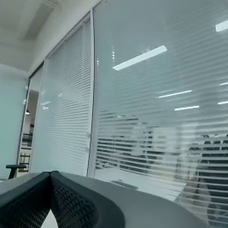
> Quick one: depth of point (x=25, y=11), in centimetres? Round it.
155
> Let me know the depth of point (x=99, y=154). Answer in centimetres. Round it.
79
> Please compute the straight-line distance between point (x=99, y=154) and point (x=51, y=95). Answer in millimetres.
947
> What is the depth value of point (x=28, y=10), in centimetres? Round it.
153
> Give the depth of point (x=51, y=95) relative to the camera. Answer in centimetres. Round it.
134
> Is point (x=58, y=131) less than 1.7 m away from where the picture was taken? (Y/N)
Y
